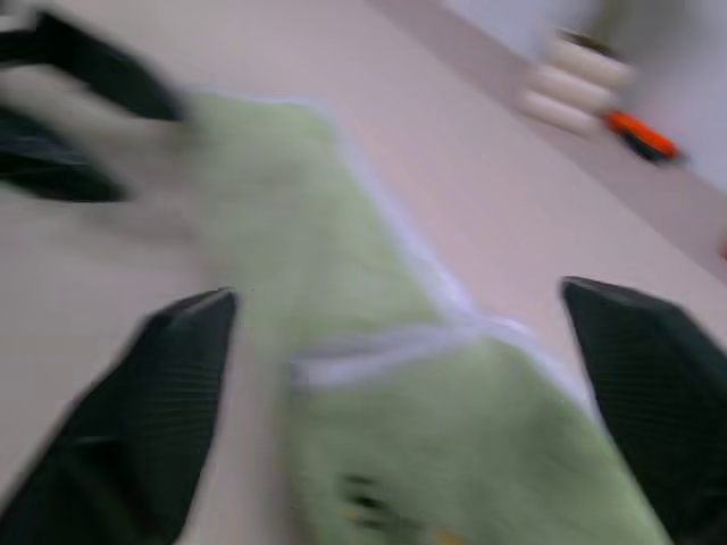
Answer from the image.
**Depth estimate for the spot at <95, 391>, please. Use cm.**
6.3

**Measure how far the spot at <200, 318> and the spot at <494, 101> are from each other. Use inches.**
17.8

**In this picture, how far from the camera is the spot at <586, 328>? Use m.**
0.094

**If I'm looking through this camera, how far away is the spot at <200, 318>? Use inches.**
3.2

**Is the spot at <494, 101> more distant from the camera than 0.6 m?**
no

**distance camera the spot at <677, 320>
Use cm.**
7.1

